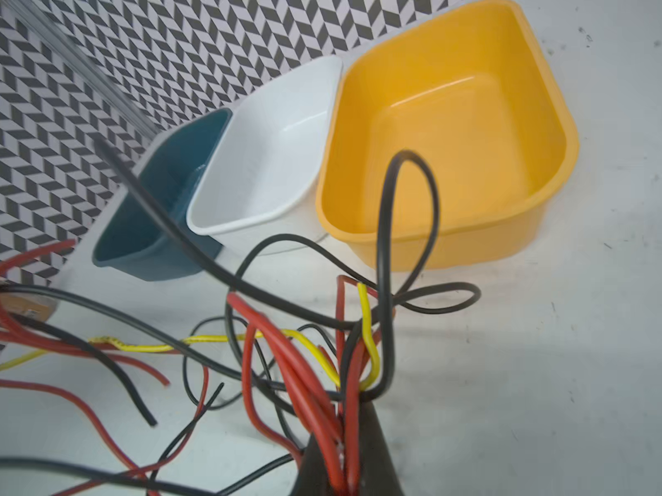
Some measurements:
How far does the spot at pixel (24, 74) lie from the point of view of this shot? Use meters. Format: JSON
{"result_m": 0.594}
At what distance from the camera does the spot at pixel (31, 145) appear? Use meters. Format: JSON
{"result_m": 0.589}
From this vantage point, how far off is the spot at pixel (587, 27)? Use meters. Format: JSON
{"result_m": 0.263}
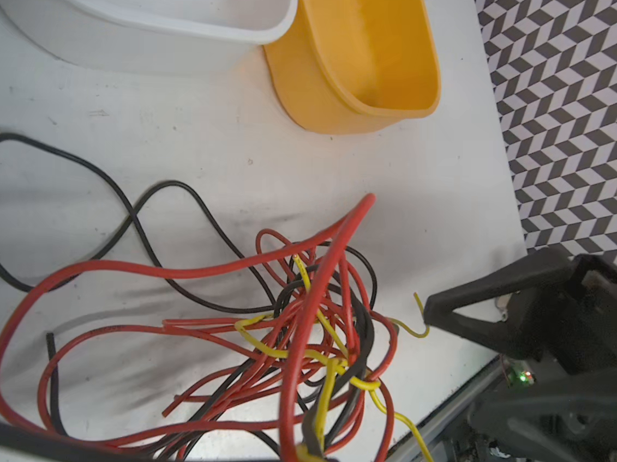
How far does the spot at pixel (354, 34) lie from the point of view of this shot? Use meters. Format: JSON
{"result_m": 0.397}
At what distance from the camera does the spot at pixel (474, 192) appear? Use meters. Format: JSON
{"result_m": 0.569}
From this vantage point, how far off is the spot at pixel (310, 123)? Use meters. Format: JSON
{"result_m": 0.320}
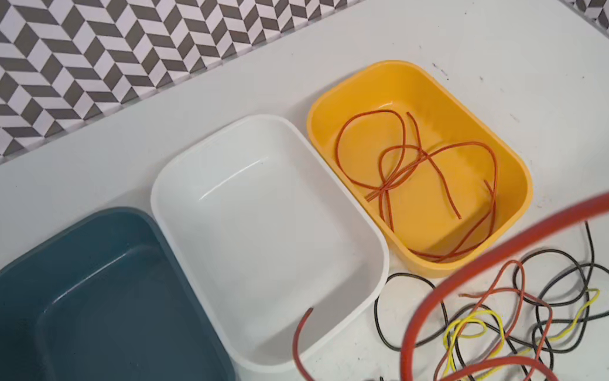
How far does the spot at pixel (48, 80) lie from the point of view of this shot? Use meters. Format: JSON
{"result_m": 0.536}
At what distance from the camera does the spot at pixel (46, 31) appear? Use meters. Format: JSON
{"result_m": 0.498}
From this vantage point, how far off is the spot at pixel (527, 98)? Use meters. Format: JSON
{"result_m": 0.511}
